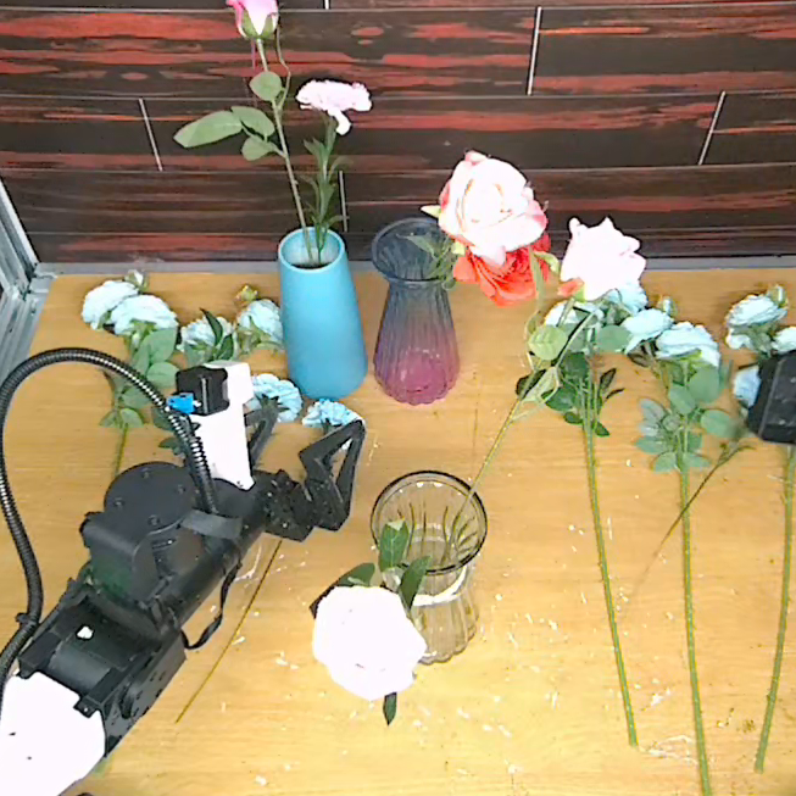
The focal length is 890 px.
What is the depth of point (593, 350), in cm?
110.9
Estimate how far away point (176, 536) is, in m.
0.559
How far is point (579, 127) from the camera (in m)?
1.064
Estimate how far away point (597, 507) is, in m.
0.994
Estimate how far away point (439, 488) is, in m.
0.781
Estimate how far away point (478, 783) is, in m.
0.818
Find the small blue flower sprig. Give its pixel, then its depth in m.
(159, 343), 1.093 m
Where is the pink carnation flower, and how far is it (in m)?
(341, 98), 0.904 m
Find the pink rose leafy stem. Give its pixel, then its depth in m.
(483, 201), 0.672 m
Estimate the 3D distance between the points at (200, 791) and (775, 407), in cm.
60.7
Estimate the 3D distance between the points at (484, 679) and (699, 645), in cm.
22.0
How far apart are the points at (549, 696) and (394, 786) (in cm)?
16.9
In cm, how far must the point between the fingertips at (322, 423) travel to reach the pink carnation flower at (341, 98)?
35.4
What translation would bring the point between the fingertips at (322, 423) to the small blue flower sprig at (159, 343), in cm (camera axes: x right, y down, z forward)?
-23.1, -7.1, 34.7
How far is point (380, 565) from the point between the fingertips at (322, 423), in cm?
17.2
